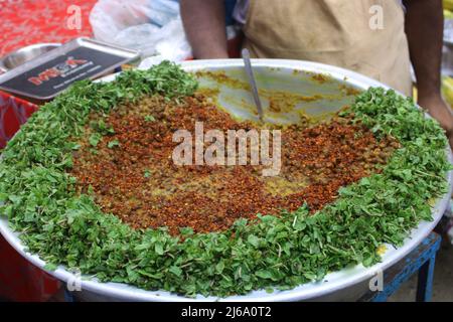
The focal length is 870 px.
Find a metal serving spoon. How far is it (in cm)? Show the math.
Position in the image: (253, 83)
Edges: (244, 48), (262, 121)
Span in the image = sqrt((262 - 244)^2 + (121 - 48)^2) = 75 px
Physical span: about 13.0 cm
Depth = focal length * physical span / span in the image = 870 * 13.0 / 75 = 150.8 cm
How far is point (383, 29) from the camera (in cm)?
159.5
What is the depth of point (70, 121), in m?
1.386
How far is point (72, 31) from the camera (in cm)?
196.6
